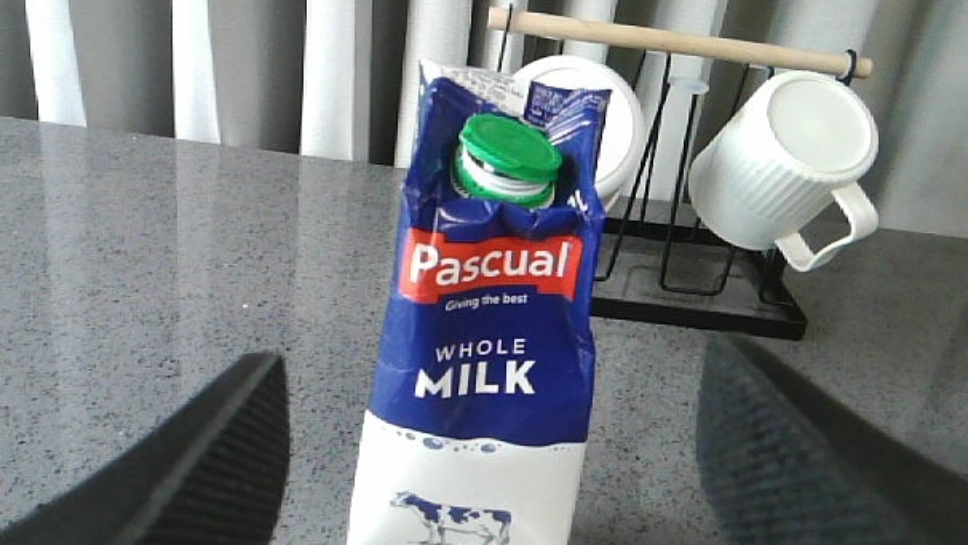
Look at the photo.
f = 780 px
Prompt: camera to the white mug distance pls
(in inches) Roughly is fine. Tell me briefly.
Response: It's 17 inches away.

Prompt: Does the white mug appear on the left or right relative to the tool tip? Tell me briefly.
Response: Easy: right.

